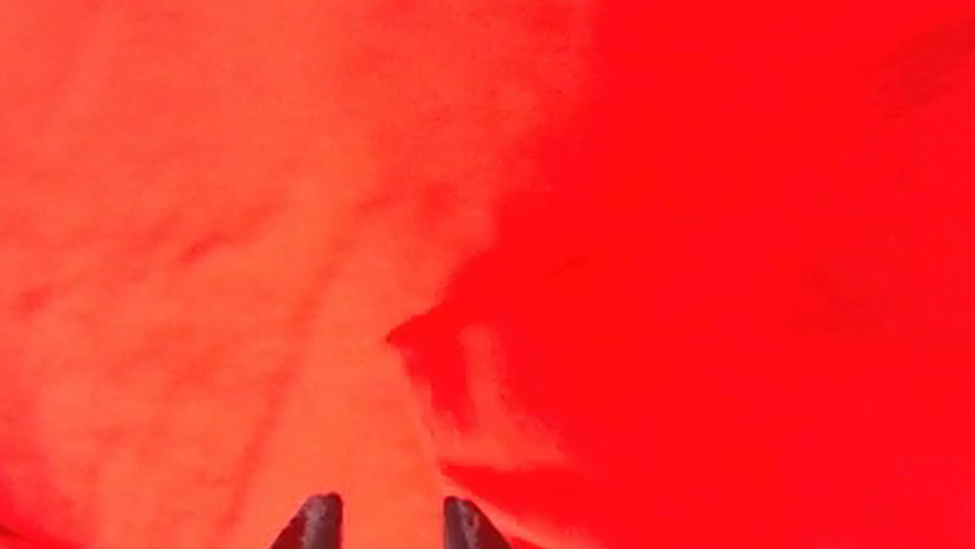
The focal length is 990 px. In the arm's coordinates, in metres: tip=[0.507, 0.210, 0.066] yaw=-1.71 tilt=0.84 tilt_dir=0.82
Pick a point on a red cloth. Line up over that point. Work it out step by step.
Red cloth: at (734, 122)
Spot straight below the gripper: (575, 406)
Gap right in the image ≈ 0.025 m
Gap up in the image ≈ 0.055 m
Image right, in the arm's axes = (cos(yaw), sin(yaw)) = (cos(-1.71), sin(-1.71)) = (-0.139, -0.990)
Image up, in the arm's axes = (-sin(yaw), cos(yaw)) = (0.990, -0.139)
Move = gap right · image right + gap up · image up = 0.025 · (-0.139, -0.990) + 0.055 · (0.990, -0.139) = (0.051, -0.032) m
New position = tip + move = (0.507, 0.210) + (0.051, -0.032) = (0.558, 0.178) m
Distance to move = √(0.051² + (-0.032)²) = 0.060 m
Lined up before moving (within 0.02 m)? 0.060 ≥ 0.02, so no
